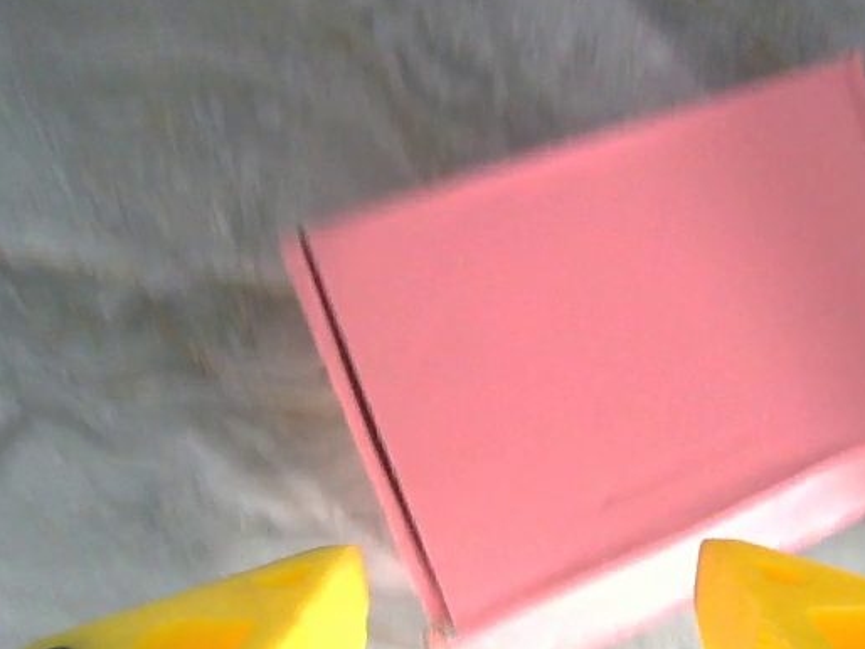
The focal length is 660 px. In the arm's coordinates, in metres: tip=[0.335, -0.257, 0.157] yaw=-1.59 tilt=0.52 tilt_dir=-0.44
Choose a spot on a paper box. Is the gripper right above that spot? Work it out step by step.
Paper box: pixel (616, 347)
Going straight down, the gripper lands at: (447, 457)
Offset right in the picture: about 0.053 m
Offset up in the picture: about 0.032 m
Picture right, in the arm's axes = (cos(yaw), sin(yaw)) = (cos(-1.59), sin(-1.59)) = (-0.019, -1.000)
Picture up, in the arm's axes = (-sin(yaw), cos(yaw)) = (1.000, -0.019)
Move = offset right * picture right + offset up * picture up = 0.053 * (-0.019, -1.000) + 0.032 * (1.000, -0.019) = (0.031, -0.054) m
Goal = tip + move = (0.335, -0.257) + (0.031, -0.054) = (0.366, -0.311) m
Distance to move = sqrt(0.031^2 + (-0.054)^2) = 0.062 m
Lined up (within 0.02 m)? 0.062 >= 0.02, so no
